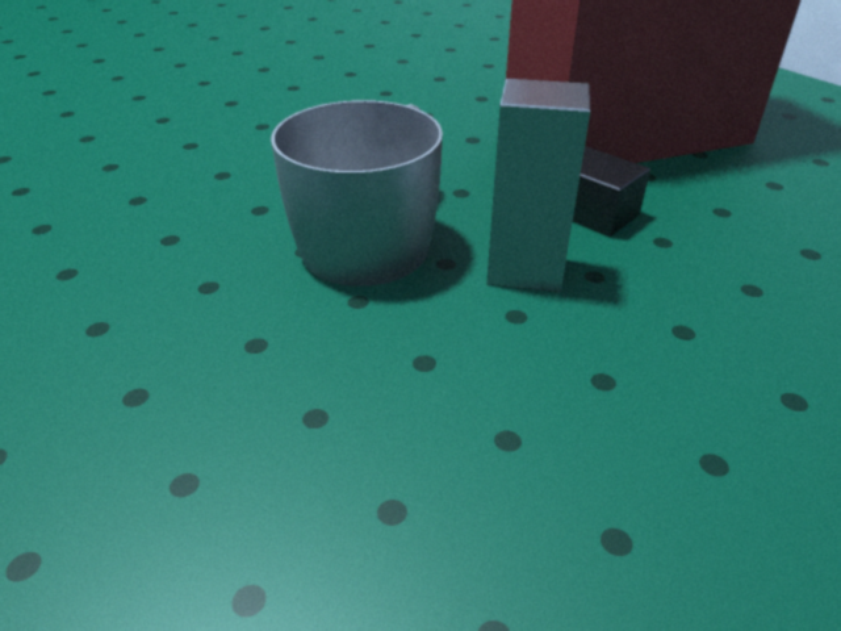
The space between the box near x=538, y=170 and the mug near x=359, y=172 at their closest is 1.2 inches.
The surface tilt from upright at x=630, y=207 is 0°.
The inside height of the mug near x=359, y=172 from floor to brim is 2.7 inches.
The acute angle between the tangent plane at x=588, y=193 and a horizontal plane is 90°.
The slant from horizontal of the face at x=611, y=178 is 1°.
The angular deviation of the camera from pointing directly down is 51°.
